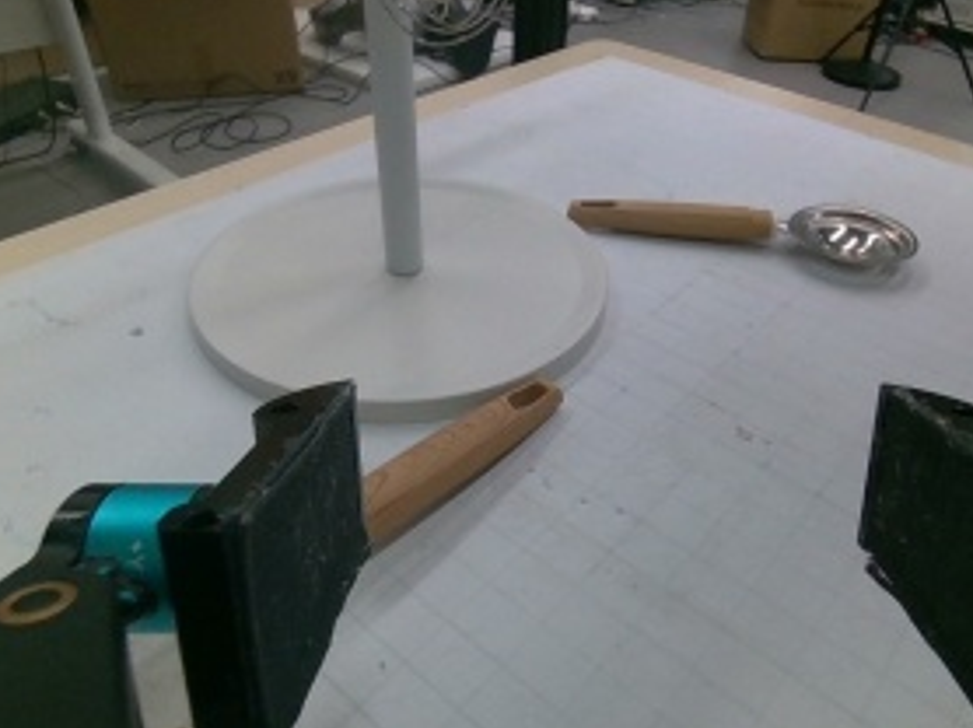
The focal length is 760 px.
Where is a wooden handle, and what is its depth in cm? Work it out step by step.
Pixel: (411, 484)
Endpoints: (435, 431), (472, 478)
Apparent size = √((472 − 435)² + (478 − 431)²) = 60 px
Real size ≈ 2.2 cm
Depth = focal length × real size ÷ apparent size = 760 × 2.2 ÷ 60 = 27.9 cm
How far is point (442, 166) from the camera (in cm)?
50.8
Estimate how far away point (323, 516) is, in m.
0.084
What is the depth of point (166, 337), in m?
0.354
